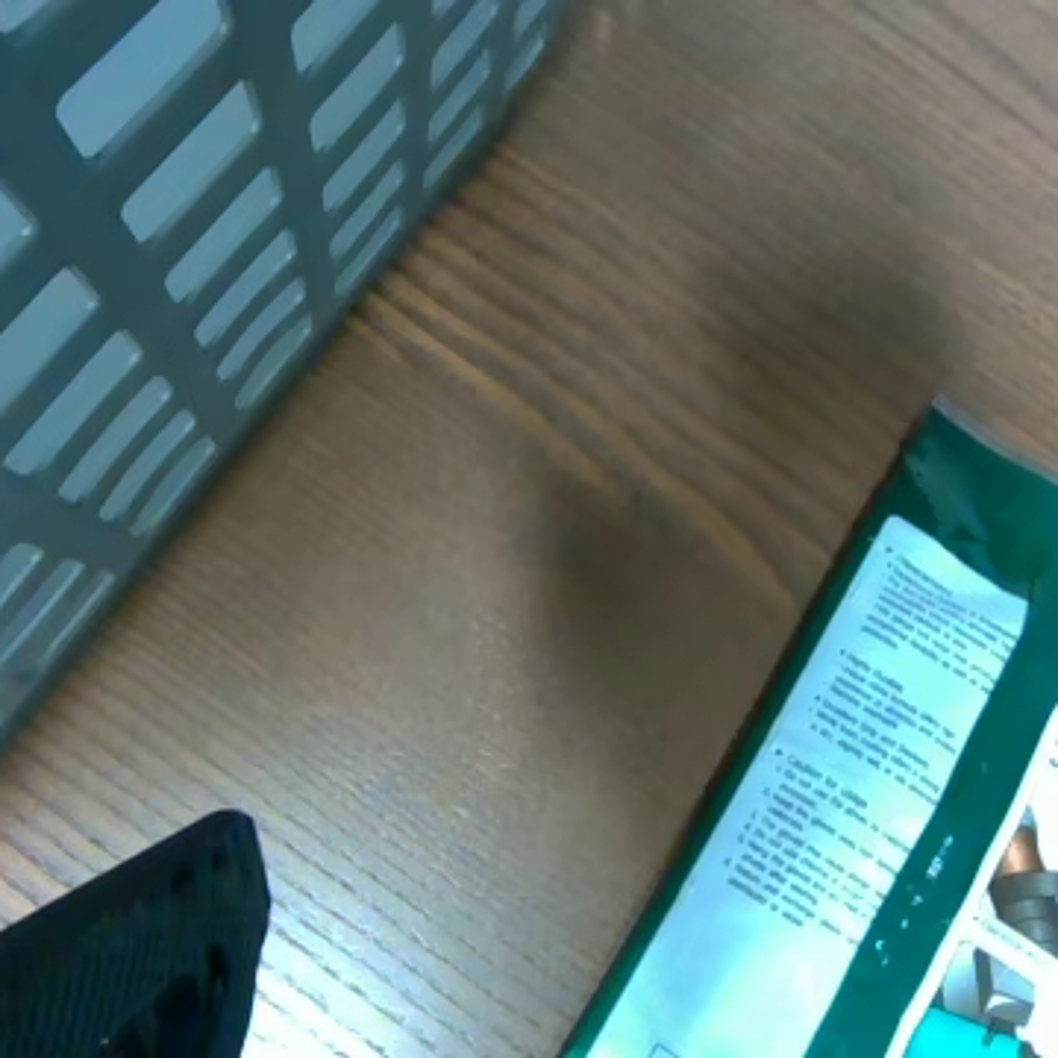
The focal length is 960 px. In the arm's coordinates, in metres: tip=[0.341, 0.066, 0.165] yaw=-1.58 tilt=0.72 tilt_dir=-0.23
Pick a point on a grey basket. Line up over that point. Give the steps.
Grey basket: pixel (80, 195)
Spot straight below the gripper: (542, 806)
Error right in the image: about -0.072 m
Error up in the image: about 0.079 m
Image right, in the arm's axes = (cos(yaw), sin(yaw)) = (cos(-1.58), sin(-1.58)) = (-0.009, -1.000)
Image up, in the arm's axes = (-sin(yaw), cos(yaw)) = (1.000, -0.009)
Move = error right * image right + error up * image up = -0.072 * (-0.009, -1.000) + 0.079 * (1.000, -0.009) = (0.080, 0.071) m
Target = tip + move = (0.341, 0.066) + (0.080, 0.071) = (0.421, 0.137) m
Length of the move = sqrt(0.080^2 + 0.071^2) = 0.107 m
Lined up before moving (within 0.02 m)? 0.107 >= 0.02, so no
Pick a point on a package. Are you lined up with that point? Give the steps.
Package: pixel (1027, 680)
Spot straight below the gripper: (542, 806)
Error right in the image: about 0.139 m
Error up in the image: about 0.036 m
Image right, in the arm's axes = (cos(yaw), sin(yaw)) = (cos(-1.58), sin(-1.58)) = (-0.009, -1.000)
Image up, in the arm's axes = (-sin(yaw), cos(yaw)) = (1.000, -0.009)
Move = error right * image right + error up * image up = 0.139 * (-0.009, -1.000) + 0.036 * (1.000, -0.009) = (0.035, -0.139) m
Target = tip + move = (0.341, 0.066) + (0.035, -0.139) = (0.376, -0.073) m
Length of the move = sqrt(0.035^2 + (-0.139)^2) = 0.143 m
Lined up (within 0.02 m)? 0.143 >= 0.02, so no
